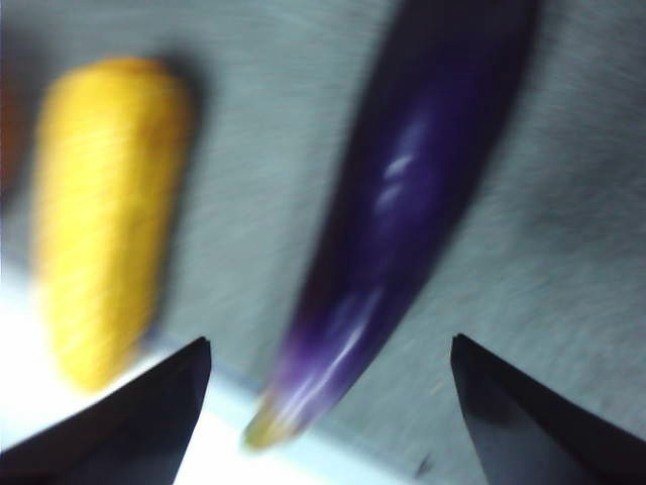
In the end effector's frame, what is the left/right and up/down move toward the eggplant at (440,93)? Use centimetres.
Right 3.4 centimetres, up 6.3 centimetres
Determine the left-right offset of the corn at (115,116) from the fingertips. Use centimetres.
Left 7.9 centimetres
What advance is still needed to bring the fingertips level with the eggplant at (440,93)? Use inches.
1.9 inches
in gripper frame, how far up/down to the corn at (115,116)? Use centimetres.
Up 5.4 centimetres
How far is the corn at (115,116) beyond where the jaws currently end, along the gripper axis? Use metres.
0.068 metres
